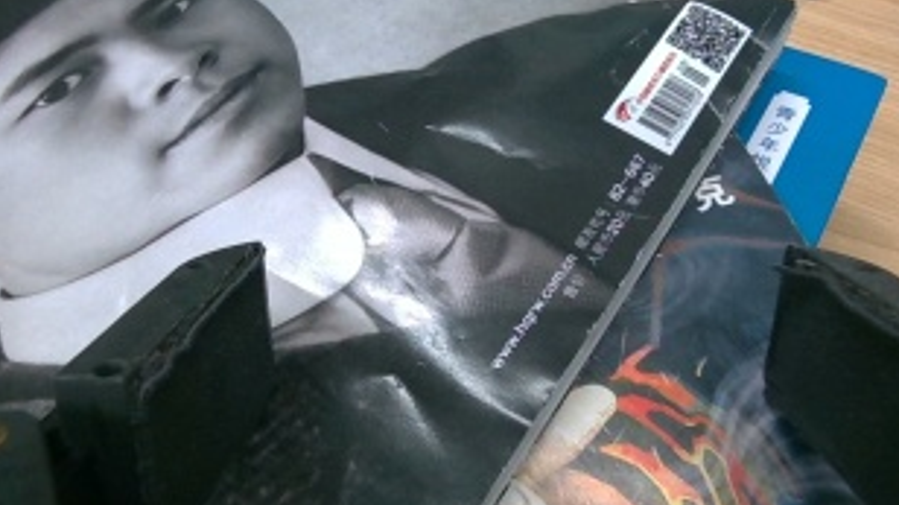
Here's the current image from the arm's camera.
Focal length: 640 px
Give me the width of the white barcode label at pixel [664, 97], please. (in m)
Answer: about 0.014 meters
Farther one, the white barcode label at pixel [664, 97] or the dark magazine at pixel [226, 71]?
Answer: the dark magazine
